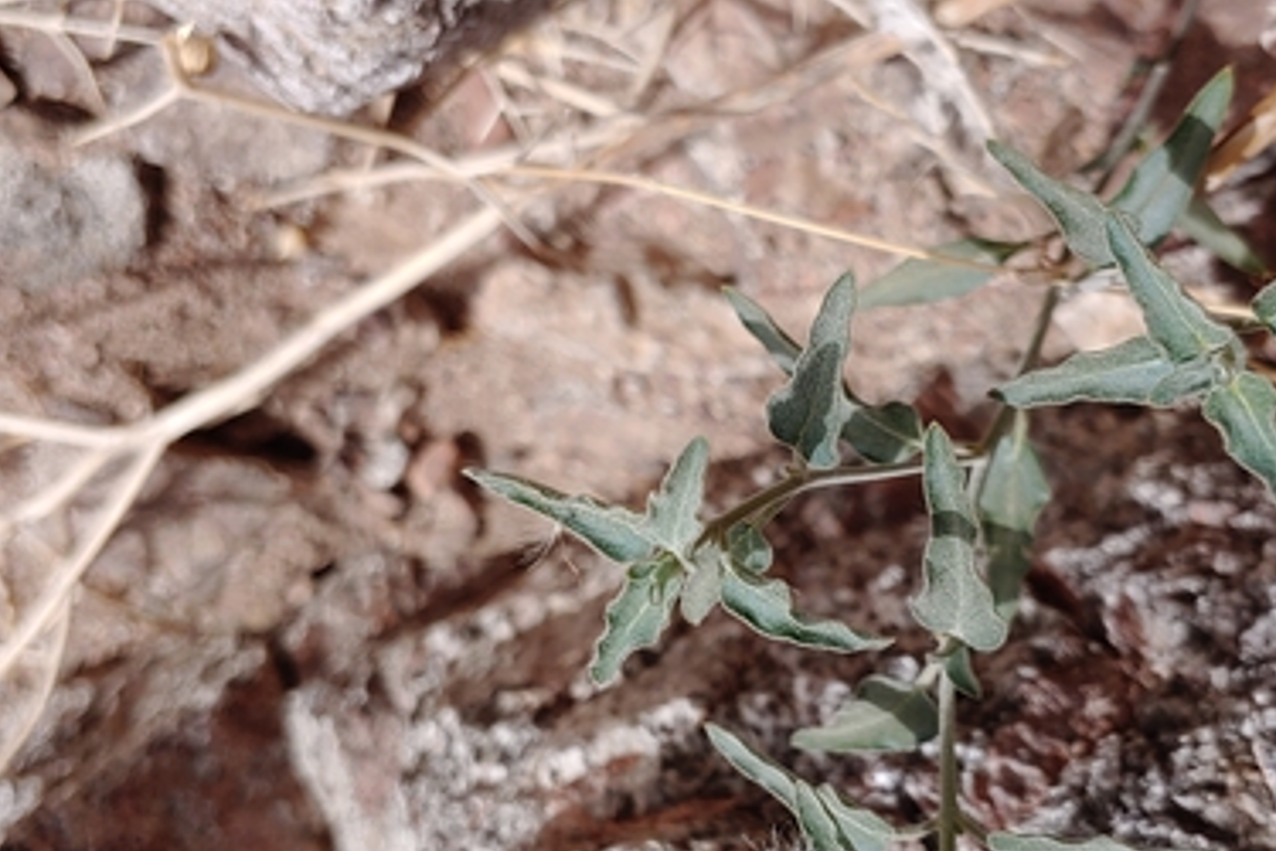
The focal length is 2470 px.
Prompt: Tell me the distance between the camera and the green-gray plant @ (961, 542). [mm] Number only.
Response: 266

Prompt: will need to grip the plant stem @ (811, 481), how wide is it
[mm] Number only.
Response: 2

